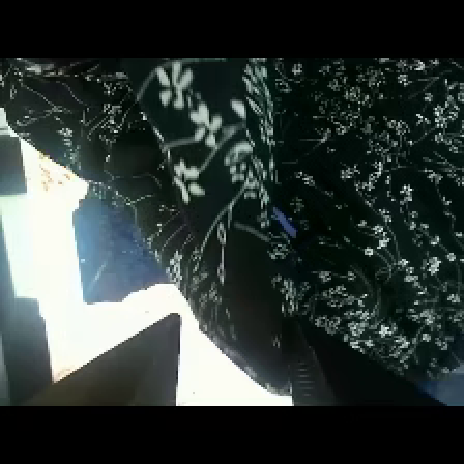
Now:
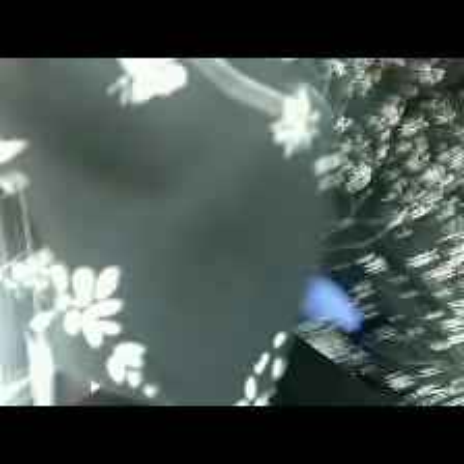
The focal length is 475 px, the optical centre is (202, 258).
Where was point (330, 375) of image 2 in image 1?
on the gripper
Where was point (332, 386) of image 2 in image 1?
on the gripper
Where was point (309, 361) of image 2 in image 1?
on the gripper
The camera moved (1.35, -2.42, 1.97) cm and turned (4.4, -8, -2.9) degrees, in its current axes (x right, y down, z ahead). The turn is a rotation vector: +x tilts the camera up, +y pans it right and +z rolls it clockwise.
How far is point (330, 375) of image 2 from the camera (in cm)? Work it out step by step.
In image 1: it moves with the camera, so can't triangulate
Depth ≈ 12.3 cm
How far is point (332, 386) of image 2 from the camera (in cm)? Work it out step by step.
In image 1: it moves with the camera, so can't triangulate
Depth ≈ 11.4 cm
